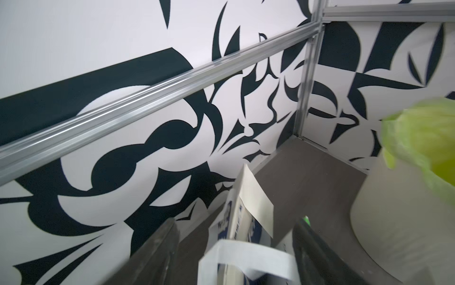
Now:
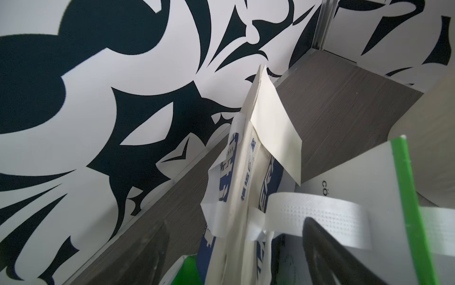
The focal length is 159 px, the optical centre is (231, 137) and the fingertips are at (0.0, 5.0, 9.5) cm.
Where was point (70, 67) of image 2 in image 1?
[142, 158]
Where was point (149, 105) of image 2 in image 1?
[176, 177]
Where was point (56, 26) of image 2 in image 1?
[145, 139]
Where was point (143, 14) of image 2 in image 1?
[186, 129]
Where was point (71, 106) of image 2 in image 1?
[132, 180]
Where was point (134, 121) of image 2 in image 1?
[163, 188]
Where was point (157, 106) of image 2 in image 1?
[180, 178]
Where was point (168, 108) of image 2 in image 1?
[187, 179]
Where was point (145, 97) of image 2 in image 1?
[175, 172]
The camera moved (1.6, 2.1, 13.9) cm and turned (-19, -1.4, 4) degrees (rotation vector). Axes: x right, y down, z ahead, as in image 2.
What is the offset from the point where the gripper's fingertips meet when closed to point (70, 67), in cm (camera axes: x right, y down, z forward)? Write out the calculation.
Same point in image 1: (142, 158)
Lens distortion: small
Corrected for the turn = (142, 158) rotated by (19, 1.4, -4) degrees = (146, 111)
Disparity in x = 146 - 70 = 76 px
Pixels from centre = 146 - 231 = -85 px
Depth = (focal length * move right - pixels from centre * move ahead) / disparity = (159 * 1.6 - (-85) * 13.9) / 76 = (254.4 - (-1181.5)) / 76 = 1435.9 / 76 = 18.9 cm
Right of the camera: about -19.3 cm
Down from the camera: about -7.7 cm
Offset = (right, down, depth) - fingertips = (-19.3, -7.7, 18.9) - (0.0, 5.0, 9.5) = (-19.3, -12.7, 9.4) cm
Between the fingers? no
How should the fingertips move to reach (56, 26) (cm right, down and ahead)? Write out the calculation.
Same point in image 1: (145, 139)
Lens distortion: small
Corrected for the turn = (145, 139) rotated by (19, 1.4, -4) degrees = (145, 91)
Disparity in x = 145 - 56 = 89 px
Pixels from centre = 145 - 231 = -86 px
Depth = (focal length * move right - pixels from centre * move ahead) / disparity = (159 * 1.6 - (-86) * 13.9) / 89 = (254.4 - (-1195.4)) / 89 = 1449.8 / 89 = 16.3 cm
Right of the camera: about -18.0 cm
Down from the camera: about -10.6 cm
Offset = (right, down, depth) - fingertips = (-18.0, -10.6, 16.3) - (0.0, 5.0, 9.5) = (-18.0, -15.6, 6.8) cm
Between the fingers? no
